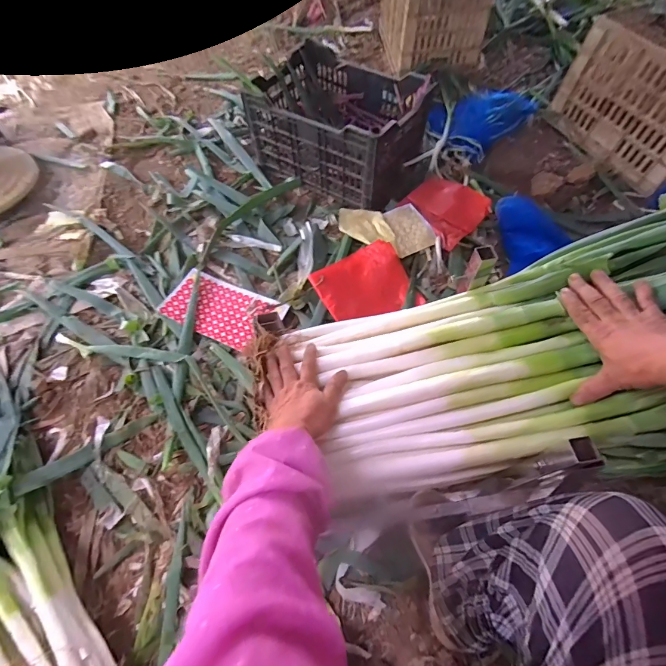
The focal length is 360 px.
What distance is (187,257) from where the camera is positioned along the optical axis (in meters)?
1.044

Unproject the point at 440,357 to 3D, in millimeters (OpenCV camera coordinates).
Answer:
(151, 35, 504)

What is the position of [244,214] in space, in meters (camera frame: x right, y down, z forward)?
(-0.276, -0.369, 1.120)

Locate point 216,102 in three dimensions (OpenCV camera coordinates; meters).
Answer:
(-0.455, -0.902, 1.409)

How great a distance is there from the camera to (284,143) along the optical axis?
1082mm

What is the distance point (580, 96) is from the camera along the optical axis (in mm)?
1188

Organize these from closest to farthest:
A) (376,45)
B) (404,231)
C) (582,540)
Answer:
(582,540)
(404,231)
(376,45)

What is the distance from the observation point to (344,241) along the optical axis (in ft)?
3.343

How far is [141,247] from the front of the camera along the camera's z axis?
3.471ft

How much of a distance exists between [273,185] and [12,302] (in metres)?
0.797

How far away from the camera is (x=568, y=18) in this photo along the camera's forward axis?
155.7cm

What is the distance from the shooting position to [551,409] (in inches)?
17.72

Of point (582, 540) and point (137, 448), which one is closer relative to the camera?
point (582, 540)

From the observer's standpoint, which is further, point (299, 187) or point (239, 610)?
point (299, 187)

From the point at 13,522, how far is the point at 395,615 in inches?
27.96

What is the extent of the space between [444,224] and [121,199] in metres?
1.003

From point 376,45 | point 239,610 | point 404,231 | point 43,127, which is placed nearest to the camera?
point 239,610

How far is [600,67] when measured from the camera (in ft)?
3.618

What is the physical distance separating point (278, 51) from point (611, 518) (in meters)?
1.996

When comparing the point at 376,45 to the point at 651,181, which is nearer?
the point at 651,181

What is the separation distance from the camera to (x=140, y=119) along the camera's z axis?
1.342 m

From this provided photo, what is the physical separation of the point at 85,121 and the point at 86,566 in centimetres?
149.2

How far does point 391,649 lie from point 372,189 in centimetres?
103.1
